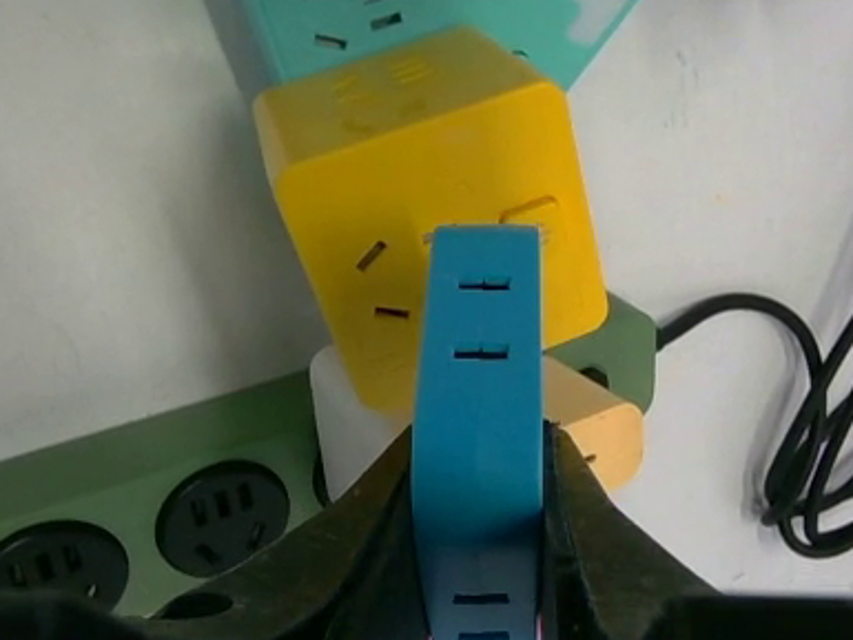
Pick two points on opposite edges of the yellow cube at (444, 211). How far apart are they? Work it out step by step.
True span ≈ 5.8 cm
Edges: (301, 260), (579, 167)
Span in pixels = √((579 − 301)² + (260 − 167)²) = 293 px
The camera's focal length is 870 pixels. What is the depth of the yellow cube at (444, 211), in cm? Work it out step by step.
Depth = focal length × true span / span in pixels = 870 × 5.8 / 293 = 17.2 cm
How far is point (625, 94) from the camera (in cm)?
29.7
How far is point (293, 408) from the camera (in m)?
0.252
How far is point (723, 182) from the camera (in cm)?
33.8
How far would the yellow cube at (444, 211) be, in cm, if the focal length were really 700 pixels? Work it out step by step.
Depth = focal length × true span / span in pixels = 700 × 5.8 / 293 = 13.9 cm
